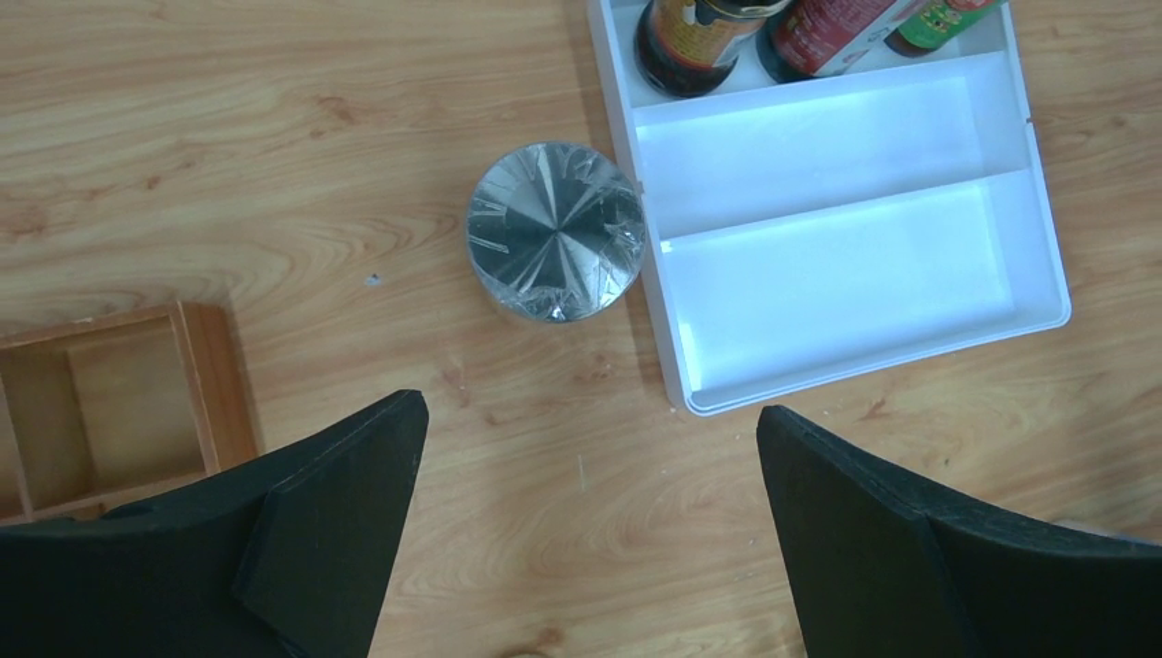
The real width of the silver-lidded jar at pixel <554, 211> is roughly 6.7 cm.
